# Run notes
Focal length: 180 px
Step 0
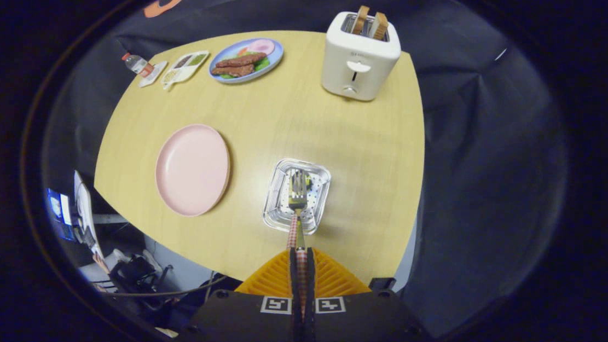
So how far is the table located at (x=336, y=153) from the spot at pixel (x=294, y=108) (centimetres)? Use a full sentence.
The actual distance between the table located at (x=336, y=153) and the spot at pixel (x=294, y=108) is close to 14 cm.
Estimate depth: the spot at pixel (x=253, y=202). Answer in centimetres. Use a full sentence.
The spot at pixel (x=253, y=202) lies at roughly 32 cm from the camera.
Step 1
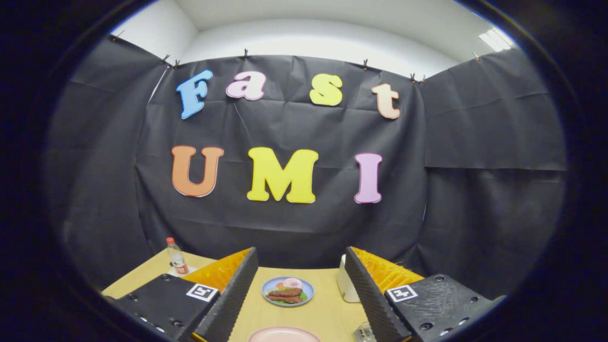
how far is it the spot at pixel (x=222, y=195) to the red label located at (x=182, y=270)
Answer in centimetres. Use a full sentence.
The real-world distance between the spot at pixel (x=222, y=195) and the red label located at (x=182, y=270) is approximately 49 cm.
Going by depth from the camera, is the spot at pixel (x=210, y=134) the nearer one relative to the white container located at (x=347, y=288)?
no
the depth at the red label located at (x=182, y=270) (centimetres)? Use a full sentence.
The red label located at (x=182, y=270) appears at a camera distance of 44 cm.
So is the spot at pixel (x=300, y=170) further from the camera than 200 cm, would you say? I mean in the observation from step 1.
no
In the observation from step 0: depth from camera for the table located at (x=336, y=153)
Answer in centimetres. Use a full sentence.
The camera's distance to the table located at (x=336, y=153) comes out to 34 cm.
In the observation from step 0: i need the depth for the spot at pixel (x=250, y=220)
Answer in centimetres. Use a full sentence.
The z-distance from the camera to the spot at pixel (x=250, y=220) is 32 cm.
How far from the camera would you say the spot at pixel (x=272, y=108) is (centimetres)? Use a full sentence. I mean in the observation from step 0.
The distance from the camera to the spot at pixel (x=272, y=108) is 35 cm.
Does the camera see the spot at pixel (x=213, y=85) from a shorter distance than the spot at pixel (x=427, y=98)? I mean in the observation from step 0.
yes
